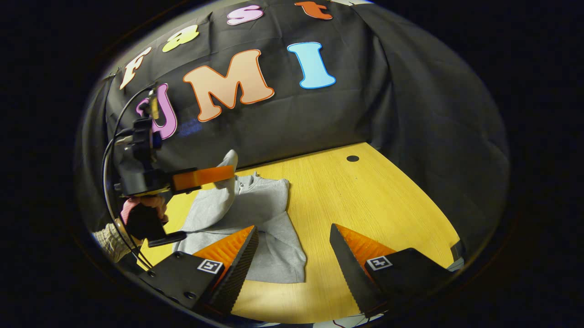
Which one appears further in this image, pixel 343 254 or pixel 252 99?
pixel 252 99

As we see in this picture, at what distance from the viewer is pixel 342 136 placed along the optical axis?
701 millimetres

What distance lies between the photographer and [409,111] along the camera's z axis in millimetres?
562

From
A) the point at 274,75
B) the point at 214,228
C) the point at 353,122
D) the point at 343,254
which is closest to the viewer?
the point at 343,254

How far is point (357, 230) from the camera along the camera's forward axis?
307 mm

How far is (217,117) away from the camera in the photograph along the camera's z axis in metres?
0.591

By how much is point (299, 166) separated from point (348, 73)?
1.981 feet

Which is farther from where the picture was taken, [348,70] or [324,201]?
[348,70]

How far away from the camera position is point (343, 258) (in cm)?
9.5

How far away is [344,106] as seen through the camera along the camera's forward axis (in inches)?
24.94

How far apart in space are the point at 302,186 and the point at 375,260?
1.485 feet

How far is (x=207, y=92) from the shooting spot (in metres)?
0.513

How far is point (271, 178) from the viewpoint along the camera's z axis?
0.601 m

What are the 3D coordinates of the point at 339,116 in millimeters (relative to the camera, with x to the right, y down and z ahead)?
(230, -286, 655)

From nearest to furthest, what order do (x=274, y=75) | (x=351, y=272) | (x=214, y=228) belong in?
(x=351, y=272) < (x=214, y=228) < (x=274, y=75)

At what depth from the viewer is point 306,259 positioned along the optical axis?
26.9 cm

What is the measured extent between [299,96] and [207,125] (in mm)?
465

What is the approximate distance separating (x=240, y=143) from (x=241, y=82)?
0.335 meters

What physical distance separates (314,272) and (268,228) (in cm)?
17.5

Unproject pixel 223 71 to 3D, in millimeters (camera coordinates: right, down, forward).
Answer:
(-322, -512, 480)

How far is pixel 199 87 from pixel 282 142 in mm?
535

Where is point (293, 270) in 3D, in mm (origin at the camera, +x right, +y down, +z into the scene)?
(2, 254, 244)

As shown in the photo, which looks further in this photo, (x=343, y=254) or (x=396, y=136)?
(x=396, y=136)
